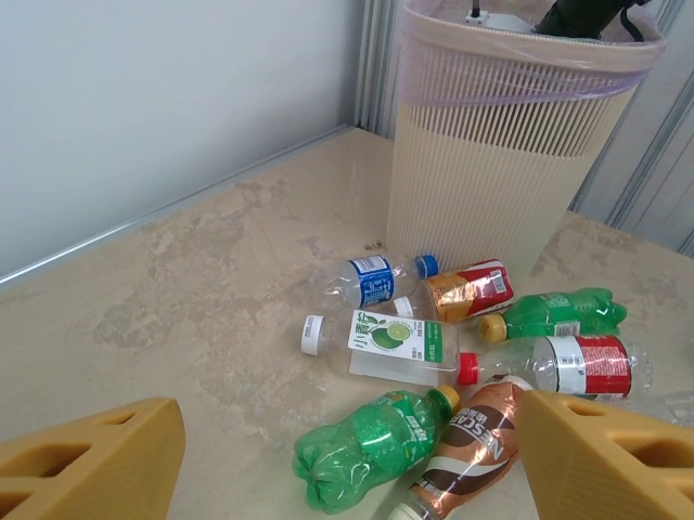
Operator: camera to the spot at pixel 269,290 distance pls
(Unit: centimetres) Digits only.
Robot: 52
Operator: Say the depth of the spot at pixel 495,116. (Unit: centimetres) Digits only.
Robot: 40
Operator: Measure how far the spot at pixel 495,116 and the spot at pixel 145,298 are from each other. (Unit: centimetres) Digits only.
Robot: 43
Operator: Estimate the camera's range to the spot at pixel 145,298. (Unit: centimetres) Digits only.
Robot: 50
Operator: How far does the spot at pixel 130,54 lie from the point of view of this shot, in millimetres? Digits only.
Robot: 579
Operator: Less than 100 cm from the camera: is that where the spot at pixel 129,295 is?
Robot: Yes.
